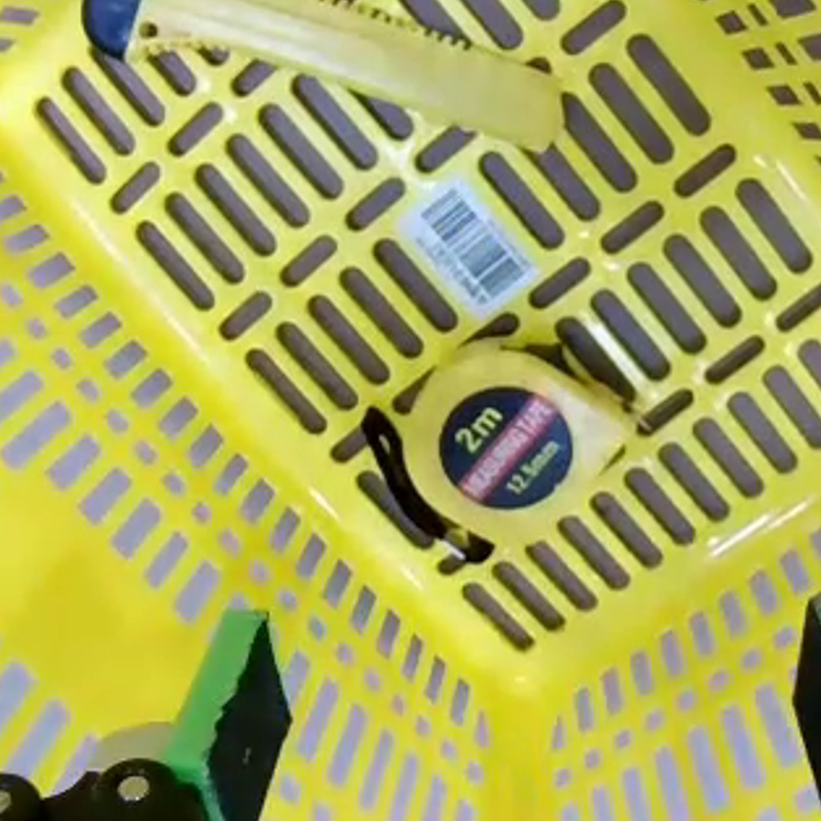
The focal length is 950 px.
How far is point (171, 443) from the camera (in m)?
0.27
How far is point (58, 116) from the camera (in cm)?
27.1
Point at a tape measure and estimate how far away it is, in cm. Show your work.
Location: (511, 437)
Opposite edges: (424, 387), (583, 493)
Size in the image = √((583 - 424)² + (493 - 387)²) = 191 px
Physical size ≈ 5.8 cm
Distance from the camera = focal length × physical size / size in the image = 950 × 5.8 / 191 = 28.8 cm
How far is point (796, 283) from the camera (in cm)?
28.7
